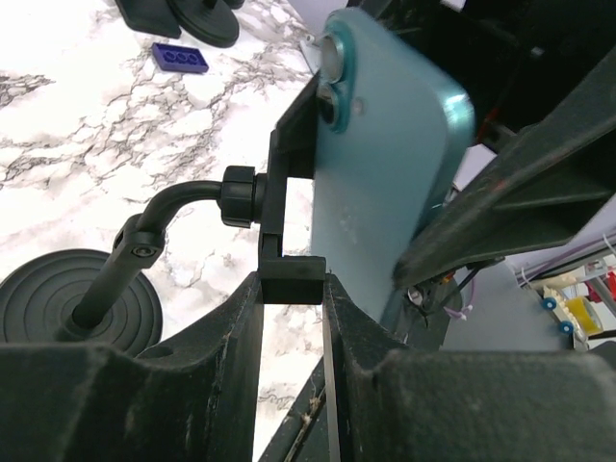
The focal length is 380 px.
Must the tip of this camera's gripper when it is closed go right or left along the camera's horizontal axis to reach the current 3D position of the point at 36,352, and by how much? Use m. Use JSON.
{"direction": "left", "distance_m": 0.019}

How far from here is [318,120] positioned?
0.506 ft

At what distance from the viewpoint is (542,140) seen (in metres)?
0.103

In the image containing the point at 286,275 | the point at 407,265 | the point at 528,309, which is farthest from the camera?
the point at 528,309

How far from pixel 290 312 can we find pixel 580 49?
1.091ft

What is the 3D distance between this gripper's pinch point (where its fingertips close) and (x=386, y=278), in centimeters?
3.6

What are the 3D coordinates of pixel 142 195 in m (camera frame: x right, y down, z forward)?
(-0.159, -0.038, 0.355)

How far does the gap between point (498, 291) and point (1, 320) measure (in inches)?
30.11

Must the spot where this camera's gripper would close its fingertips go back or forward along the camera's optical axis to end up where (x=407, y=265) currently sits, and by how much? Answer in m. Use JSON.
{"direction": "back", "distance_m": 0.037}

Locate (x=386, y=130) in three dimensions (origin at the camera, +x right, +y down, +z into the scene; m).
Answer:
(0.022, -0.031, 0.111)

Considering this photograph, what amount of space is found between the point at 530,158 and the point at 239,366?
0.312 ft

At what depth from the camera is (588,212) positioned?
13.1 cm

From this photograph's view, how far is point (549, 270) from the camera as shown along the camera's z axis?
80.0 cm

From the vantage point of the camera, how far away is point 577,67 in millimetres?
127

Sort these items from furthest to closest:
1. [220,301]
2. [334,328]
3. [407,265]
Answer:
[220,301] → [407,265] → [334,328]

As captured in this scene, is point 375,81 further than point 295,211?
No

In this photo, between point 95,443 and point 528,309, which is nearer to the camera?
point 95,443

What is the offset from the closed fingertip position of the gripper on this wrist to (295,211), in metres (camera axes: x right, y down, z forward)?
(-0.012, -0.050, 0.332)

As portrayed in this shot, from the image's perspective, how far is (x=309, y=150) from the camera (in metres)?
0.164

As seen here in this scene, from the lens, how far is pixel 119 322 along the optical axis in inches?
11.06

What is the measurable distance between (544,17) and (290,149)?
10.2cm

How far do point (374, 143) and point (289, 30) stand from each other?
0.687 meters

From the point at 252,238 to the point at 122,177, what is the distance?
142mm

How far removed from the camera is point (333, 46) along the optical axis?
4.57 inches

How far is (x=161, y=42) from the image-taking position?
0.469m

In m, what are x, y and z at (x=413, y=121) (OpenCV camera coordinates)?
(0.027, -0.030, 0.099)

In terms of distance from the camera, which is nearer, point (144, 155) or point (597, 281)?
point (144, 155)
